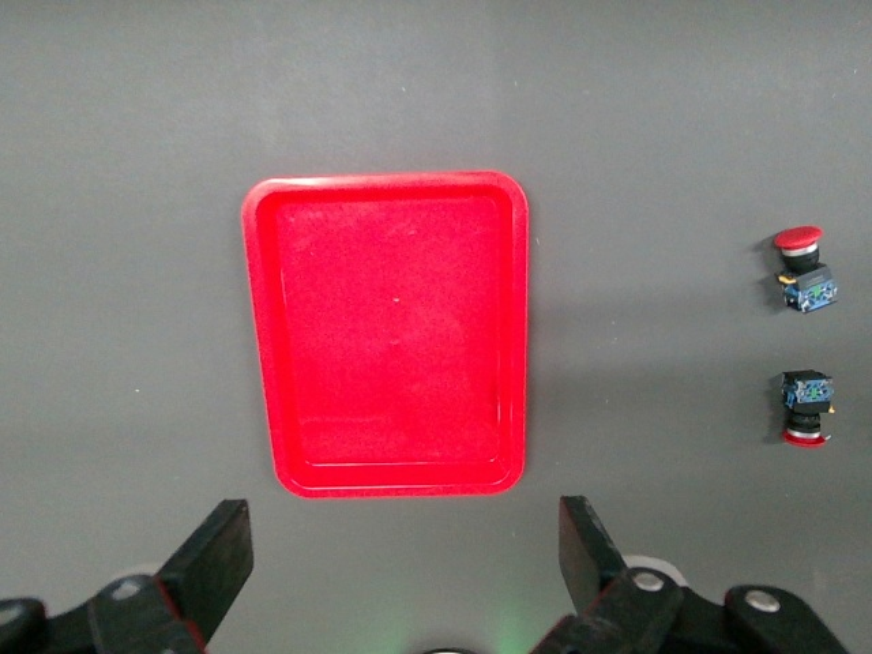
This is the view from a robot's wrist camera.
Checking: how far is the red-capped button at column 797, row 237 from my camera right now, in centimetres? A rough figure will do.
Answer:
The camera is separated from the red-capped button at column 797, row 237 by 50 cm.
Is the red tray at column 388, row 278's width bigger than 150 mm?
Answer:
yes
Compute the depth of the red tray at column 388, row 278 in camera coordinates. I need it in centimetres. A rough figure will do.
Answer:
The distance between the lens and the red tray at column 388, row 278 is 53 cm.
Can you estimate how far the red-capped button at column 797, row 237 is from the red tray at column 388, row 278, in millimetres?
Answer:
The direct distance between the red tray at column 388, row 278 and the red-capped button at column 797, row 237 works out to 396 mm.
